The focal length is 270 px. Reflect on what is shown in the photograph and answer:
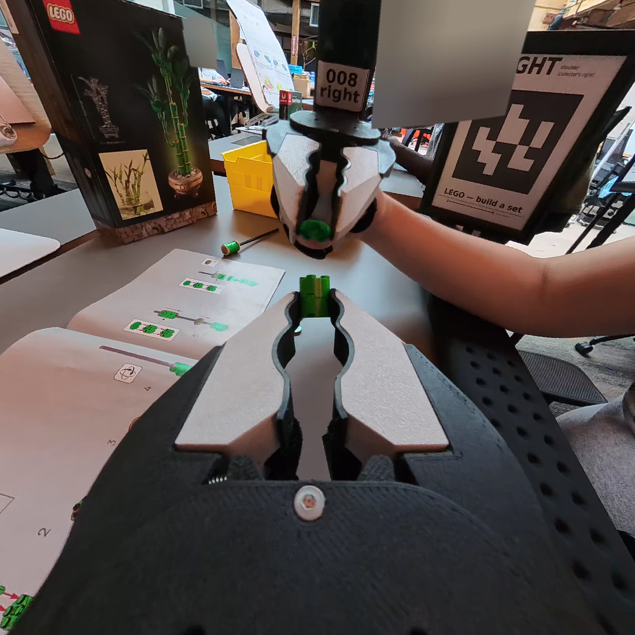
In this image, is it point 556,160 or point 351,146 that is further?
point 556,160

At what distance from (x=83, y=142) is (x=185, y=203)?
15.1 centimetres

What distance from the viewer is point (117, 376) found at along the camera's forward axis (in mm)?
221

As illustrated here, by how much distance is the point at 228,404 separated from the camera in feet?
0.24

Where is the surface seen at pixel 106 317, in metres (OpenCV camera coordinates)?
(-0.220, 0.001, 0.278)

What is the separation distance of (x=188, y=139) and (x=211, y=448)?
50.8cm

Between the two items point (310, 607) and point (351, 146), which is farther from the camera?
point (351, 146)

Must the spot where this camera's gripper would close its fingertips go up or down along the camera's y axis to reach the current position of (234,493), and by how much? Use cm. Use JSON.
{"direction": "down", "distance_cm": 4.8}

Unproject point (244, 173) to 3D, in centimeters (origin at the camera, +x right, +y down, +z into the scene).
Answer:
(-13.6, -27.1, 50.1)

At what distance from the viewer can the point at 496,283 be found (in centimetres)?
30.4

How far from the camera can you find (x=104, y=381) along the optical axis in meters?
0.22

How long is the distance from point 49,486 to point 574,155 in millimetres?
780

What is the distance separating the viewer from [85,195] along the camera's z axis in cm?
38.0

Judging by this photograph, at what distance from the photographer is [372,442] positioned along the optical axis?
0.217 ft

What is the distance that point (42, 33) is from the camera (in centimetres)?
26.0

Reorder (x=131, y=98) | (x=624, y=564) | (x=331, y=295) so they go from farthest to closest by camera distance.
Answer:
(x=131, y=98), (x=624, y=564), (x=331, y=295)

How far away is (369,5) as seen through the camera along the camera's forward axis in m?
0.17

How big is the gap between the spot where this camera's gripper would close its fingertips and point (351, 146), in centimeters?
12.5

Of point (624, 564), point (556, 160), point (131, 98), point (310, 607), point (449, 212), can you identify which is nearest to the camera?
point (310, 607)

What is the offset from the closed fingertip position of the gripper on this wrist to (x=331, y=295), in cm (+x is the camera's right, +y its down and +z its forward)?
(0.7, 0.4, -2.6)

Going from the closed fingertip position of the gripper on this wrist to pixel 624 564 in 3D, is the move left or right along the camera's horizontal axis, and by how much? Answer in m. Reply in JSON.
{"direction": "right", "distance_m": 0.188}

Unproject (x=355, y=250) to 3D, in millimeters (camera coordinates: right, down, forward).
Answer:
(70, -124, 492)

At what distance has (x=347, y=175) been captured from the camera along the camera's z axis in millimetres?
154

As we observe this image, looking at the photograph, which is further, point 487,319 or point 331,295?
point 487,319

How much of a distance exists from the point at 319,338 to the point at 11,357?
0.27m

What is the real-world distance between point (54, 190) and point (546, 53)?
8.735ft
